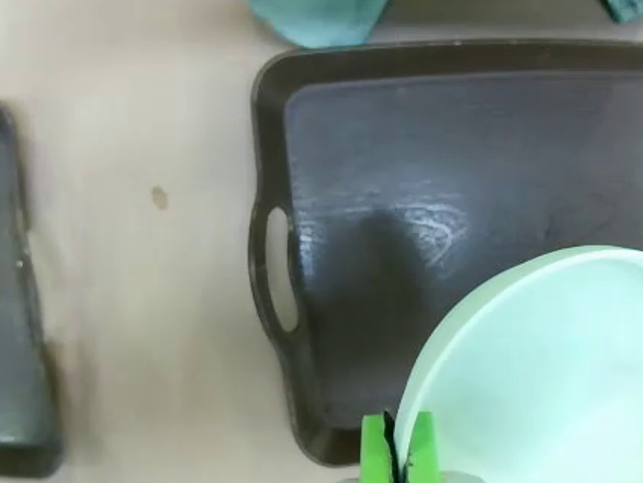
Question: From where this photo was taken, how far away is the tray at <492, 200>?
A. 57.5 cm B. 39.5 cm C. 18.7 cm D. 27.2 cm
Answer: B.

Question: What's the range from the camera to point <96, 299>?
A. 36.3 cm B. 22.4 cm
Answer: A.

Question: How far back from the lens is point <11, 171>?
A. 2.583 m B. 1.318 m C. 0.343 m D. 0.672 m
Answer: C.

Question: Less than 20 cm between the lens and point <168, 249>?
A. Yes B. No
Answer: B.

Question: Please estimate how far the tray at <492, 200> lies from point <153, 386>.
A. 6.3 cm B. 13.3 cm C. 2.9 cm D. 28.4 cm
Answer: D.

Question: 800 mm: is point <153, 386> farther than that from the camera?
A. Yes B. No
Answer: B.

